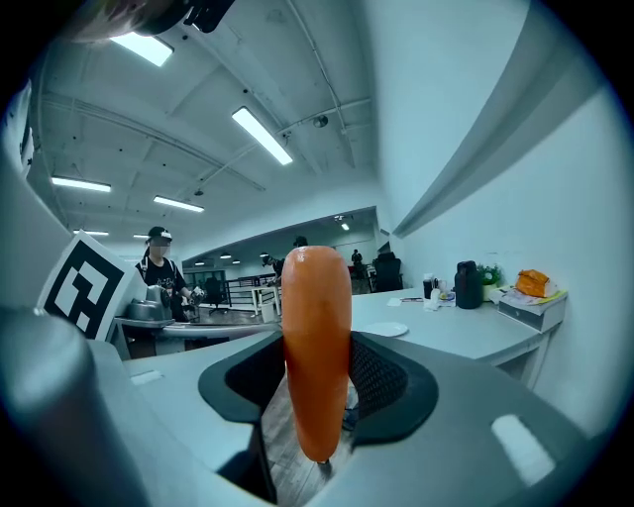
The small white plate at column 385, row 329 — depth? Answer: ~0.55 metres
How far from the camera would you say pixel column 341, row 193 is? Answer: ~3.09 metres
Is pixel column 341, row 119 more than 0.9 metres from where the picture was taken? Answer: yes
Check whether the distance from the camera to pixel column 352, row 245 exceeds 3 metres. Answer: yes
What's the camera's distance to pixel column 255, row 136? Answer: ~1.52 metres
How far is pixel column 312, row 329 located from the small white plate at column 385, row 329? Answer: ~0.60 metres
Depth order question: does pixel column 212, row 240 come after pixel column 229, row 190 going away from the camera? Answer: yes
please estimate depth for pixel column 312, row 329 Answer: ~0.08 metres
